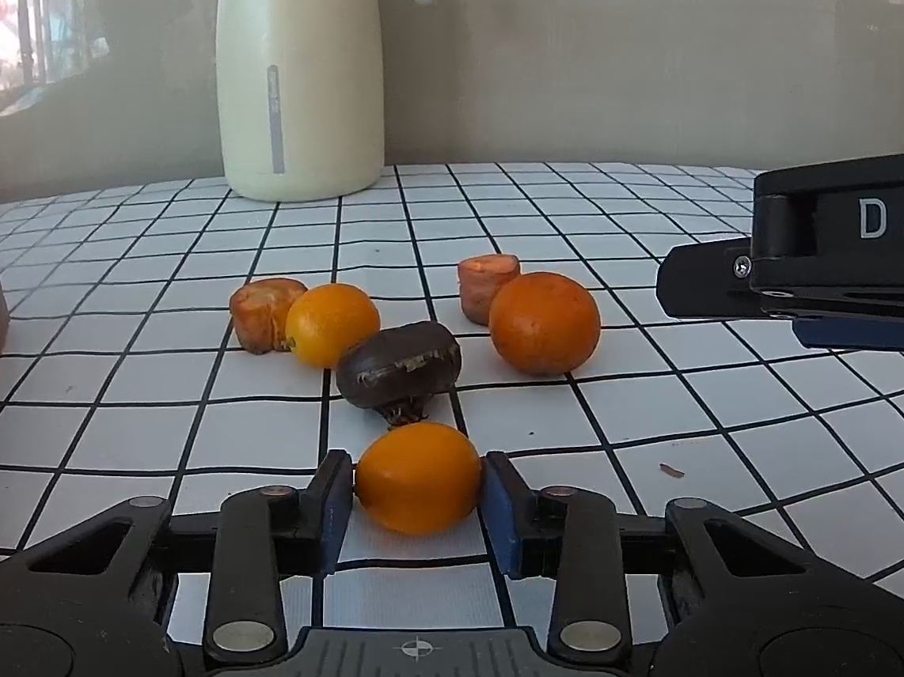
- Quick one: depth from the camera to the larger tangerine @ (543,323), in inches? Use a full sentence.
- The range from the camera to the larger tangerine @ (543,323) is 8.2 in.
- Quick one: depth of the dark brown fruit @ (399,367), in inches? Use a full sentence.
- The range from the camera to the dark brown fruit @ (399,367) is 7.3 in.
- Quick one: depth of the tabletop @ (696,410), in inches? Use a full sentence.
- The range from the camera to the tabletop @ (696,410) is 8.0 in.
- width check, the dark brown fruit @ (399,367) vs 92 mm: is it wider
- No.
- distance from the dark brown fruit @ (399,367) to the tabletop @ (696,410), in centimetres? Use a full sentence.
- The distance separating the dark brown fruit @ (399,367) and the tabletop @ (696,410) is roughly 11.3 cm.
